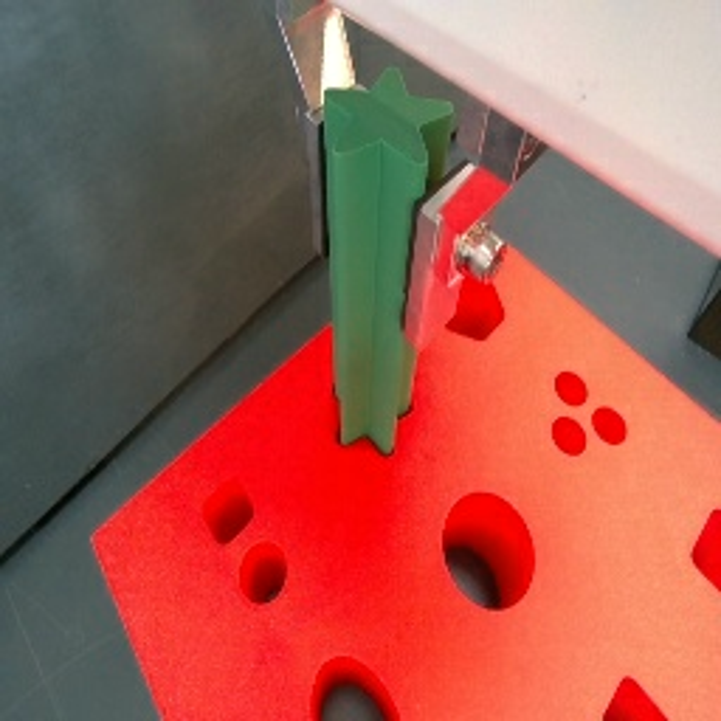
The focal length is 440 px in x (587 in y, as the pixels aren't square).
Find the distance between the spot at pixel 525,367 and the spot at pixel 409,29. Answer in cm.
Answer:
15.5
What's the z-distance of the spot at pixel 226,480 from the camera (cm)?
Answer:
18.8
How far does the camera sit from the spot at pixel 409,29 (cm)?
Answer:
8.3
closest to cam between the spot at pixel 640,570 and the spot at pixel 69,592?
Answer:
spot at pixel 640,570
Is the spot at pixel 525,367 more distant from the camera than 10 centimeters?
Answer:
yep
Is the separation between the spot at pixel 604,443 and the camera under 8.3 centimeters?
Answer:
nope
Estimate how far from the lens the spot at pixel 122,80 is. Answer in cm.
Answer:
24.4
